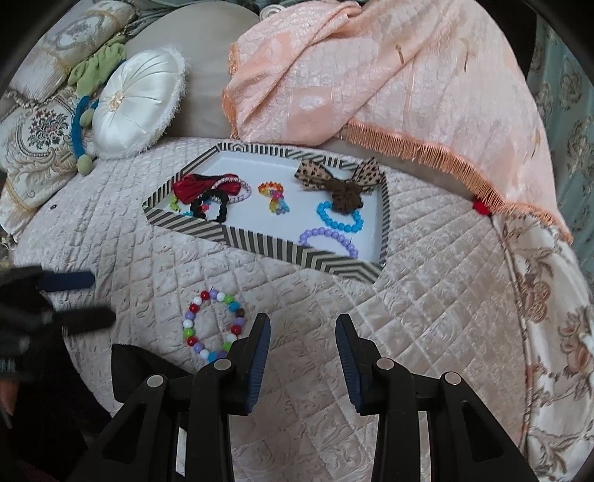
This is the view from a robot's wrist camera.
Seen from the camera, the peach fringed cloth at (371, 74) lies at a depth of 32.4 centimetres.
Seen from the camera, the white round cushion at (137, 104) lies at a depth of 38.0 centimetres.
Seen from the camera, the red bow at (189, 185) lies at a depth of 31.9 centimetres.
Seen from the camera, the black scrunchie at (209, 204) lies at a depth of 31.9 centimetres.
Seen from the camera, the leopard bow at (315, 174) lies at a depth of 34.0 centimetres.
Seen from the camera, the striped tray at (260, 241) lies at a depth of 24.6 centimetres.
